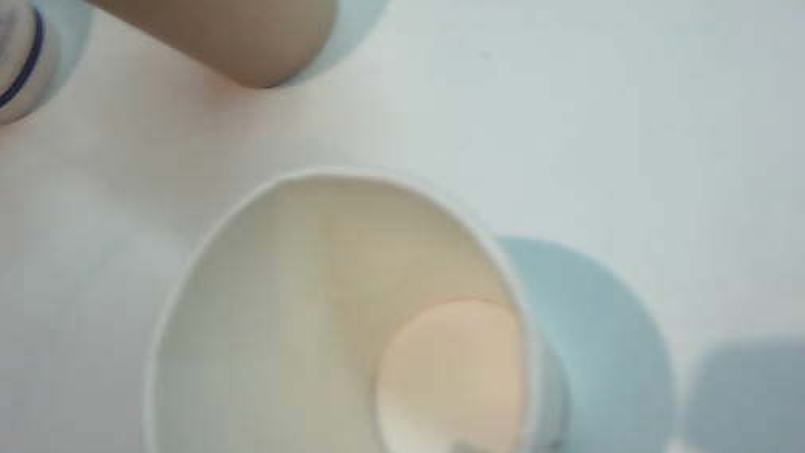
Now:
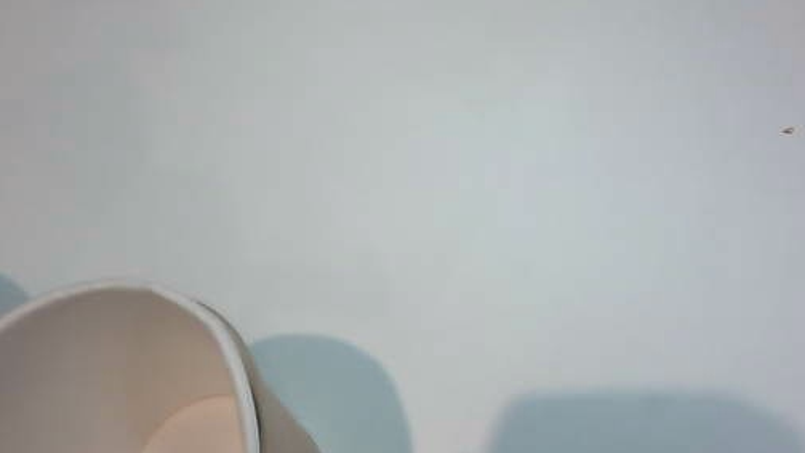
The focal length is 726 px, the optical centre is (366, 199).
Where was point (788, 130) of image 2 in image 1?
out of view
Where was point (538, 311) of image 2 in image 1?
out of view
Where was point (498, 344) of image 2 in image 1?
out of view
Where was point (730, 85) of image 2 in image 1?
out of view
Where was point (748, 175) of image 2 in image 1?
out of view
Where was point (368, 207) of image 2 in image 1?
out of view
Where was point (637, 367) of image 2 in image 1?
out of view
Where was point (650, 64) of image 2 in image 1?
out of view
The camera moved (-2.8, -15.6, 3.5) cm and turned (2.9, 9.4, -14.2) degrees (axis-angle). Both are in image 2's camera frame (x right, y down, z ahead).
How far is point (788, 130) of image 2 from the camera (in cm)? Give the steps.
Match in image 1: out of view, so can't triangulate
Estimated depth ≈ 24.6 cm
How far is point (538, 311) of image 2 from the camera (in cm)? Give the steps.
Match in image 1: out of view, so can't triangulate
Estimated depth ≈ 23.6 cm
